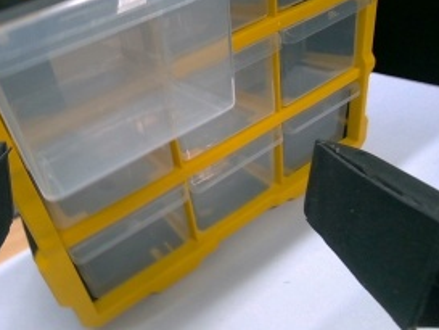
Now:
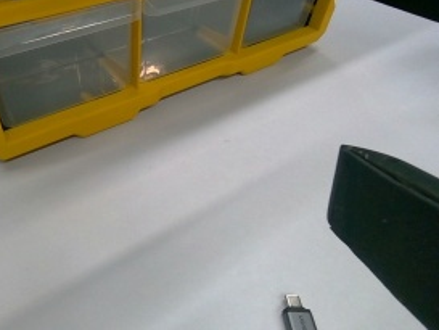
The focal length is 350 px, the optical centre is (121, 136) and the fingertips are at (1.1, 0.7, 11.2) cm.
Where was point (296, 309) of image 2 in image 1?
out of view
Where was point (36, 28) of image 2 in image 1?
[111, 230]
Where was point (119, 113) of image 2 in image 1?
[186, 265]
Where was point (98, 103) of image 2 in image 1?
[168, 260]
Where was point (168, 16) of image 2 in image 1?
[210, 188]
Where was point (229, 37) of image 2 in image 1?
[271, 172]
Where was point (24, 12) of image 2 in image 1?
[101, 222]
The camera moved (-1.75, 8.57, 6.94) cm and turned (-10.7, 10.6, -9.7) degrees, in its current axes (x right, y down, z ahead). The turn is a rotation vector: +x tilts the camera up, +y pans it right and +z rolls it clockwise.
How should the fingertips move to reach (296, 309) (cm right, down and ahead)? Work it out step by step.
Match in image 1: out of view, so can't triangulate
Depth ≈ 18.9 cm
Right of the camera ≈ 9.6 cm
Down from the camera ≈ 9.5 cm
From the fingertips = (right, down, depth) - fingertips = (9.6, 9.5, 18.9) - (1.1, 0.7, 11.2) = (8.5, 8.8, 7.7) cm
Between the fingers? no
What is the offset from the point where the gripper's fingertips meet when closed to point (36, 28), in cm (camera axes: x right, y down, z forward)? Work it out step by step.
Match in image 1: (111, 230)
Lens distortion: small
Corrected for the turn = (111, 230) rotated by (10.7, -10.6, 9.7) degrees = (36, 156)
Shift in y = 156 - 28 = 128 px
Pixels from centre = 156 - 136 = 20 px
Depth = (focal length * move down - pixels from centre * move ahead) / shift = (350 * 8.57 - 20 * 6.94) / 128 = (2999.5 - 138.8) / 128 = 2860.7 / 128 = 22.3 cm
Right of the camera = (x - centre x) * depth / focal length = (36 - 121) * 22.3 / 350 = -5.4 cm
Down from the camera = (y - centre y) * depth / focal length = (28 - 136) * 22.3 / 350 = -6.9 cm
From the fingertips = (right, down, depth) - fingertips = (-5.4, -6.9, 22.3) - (1.1, 0.7, 11.2) = (-6.5, -7.6, 11.1) cm
Between the fingers? no
